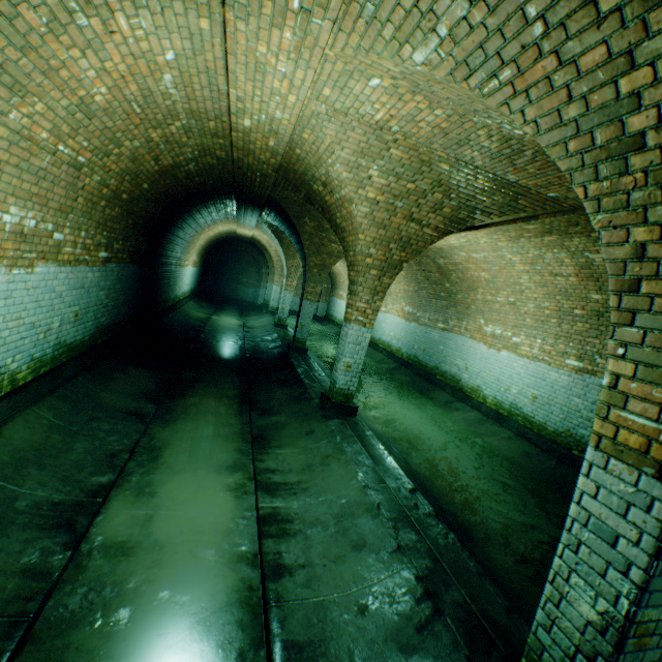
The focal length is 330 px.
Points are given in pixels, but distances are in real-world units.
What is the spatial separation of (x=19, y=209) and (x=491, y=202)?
603cm

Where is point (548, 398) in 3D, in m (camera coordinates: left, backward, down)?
(-5.00, -7.60, 1.56)

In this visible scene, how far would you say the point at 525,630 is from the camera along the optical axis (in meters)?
2.74

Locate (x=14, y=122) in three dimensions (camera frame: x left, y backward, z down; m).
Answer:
(2.79, -2.93, -1.84)

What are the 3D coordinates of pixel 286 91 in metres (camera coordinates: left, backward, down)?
(0.47, -3.48, -2.52)

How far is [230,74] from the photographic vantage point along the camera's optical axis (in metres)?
3.42

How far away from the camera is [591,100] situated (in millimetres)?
1778

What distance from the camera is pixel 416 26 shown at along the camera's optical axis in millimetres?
2260

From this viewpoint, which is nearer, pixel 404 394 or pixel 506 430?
pixel 506 430

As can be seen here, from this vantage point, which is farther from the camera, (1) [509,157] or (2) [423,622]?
(1) [509,157]

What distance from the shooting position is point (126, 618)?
2580 millimetres

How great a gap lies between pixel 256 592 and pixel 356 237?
5.03m

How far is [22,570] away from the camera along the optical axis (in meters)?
2.61

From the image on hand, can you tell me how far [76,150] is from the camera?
387 centimetres

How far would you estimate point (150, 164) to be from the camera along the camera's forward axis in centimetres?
558

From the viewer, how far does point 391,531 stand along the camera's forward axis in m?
3.56

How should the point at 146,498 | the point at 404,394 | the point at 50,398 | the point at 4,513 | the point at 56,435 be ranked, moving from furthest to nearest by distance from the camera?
1. the point at 404,394
2. the point at 50,398
3. the point at 56,435
4. the point at 146,498
5. the point at 4,513

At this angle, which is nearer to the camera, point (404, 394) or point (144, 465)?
point (144, 465)

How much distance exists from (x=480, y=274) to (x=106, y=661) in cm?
1005

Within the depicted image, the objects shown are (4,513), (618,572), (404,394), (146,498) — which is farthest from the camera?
(404,394)

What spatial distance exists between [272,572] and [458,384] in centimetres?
874

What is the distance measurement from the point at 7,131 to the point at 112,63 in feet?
3.65

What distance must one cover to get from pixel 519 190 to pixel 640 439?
4.08 meters
